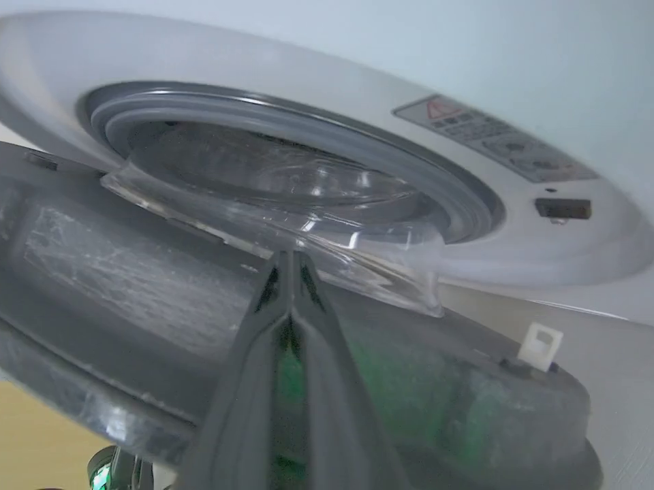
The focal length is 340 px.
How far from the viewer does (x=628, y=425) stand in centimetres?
49.4

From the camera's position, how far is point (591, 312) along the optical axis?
0.522 metres

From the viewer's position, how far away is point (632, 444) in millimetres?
486

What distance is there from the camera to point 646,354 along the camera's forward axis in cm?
50.0

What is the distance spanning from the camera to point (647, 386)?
0.492 m

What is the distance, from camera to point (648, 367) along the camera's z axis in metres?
0.497

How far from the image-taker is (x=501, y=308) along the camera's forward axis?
609 mm
